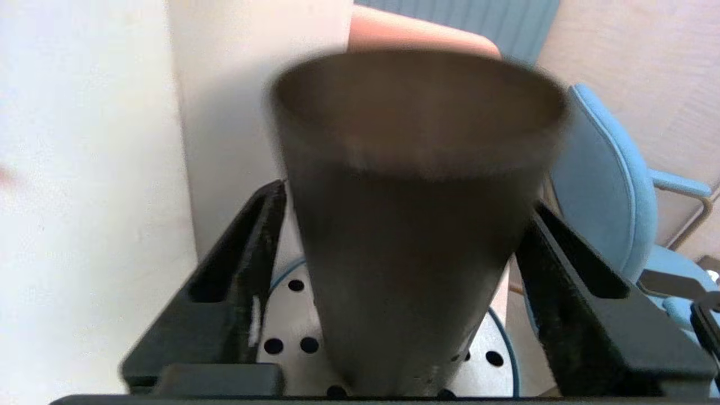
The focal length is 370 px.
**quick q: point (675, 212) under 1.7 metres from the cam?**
yes

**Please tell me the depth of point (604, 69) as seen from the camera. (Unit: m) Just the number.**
0.948

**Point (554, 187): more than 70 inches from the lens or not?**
no

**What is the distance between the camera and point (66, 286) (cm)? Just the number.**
12.9

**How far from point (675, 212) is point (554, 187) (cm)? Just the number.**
57.0

